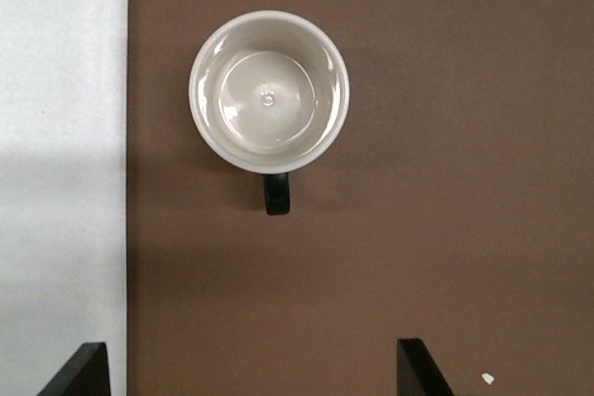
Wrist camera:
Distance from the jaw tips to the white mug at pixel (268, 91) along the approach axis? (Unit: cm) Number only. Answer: 21.9
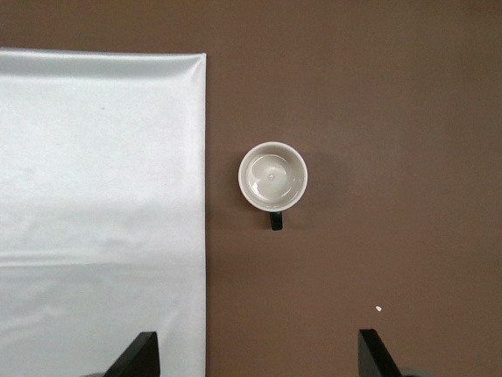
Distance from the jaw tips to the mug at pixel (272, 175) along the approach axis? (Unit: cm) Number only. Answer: 39.2
